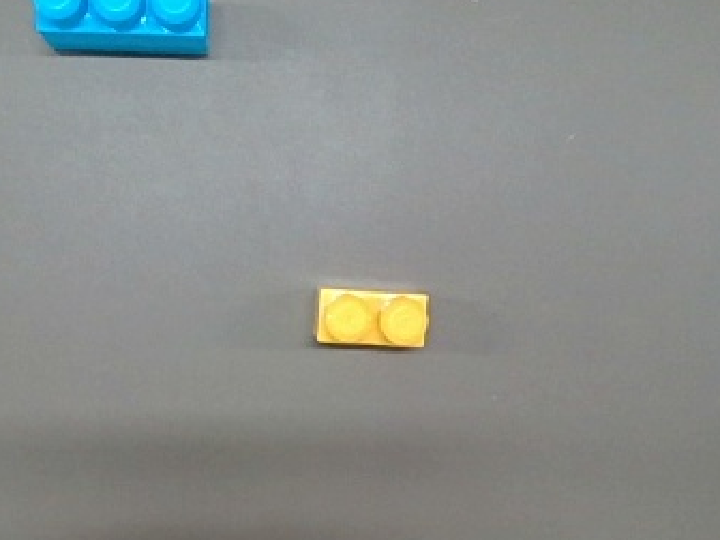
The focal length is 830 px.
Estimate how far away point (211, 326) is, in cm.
51.4
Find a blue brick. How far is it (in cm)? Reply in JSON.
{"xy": [114, 11], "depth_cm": 44.9}
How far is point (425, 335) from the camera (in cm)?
51.8
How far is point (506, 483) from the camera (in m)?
0.53
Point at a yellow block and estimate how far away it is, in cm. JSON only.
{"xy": [352, 316], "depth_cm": 47.1}
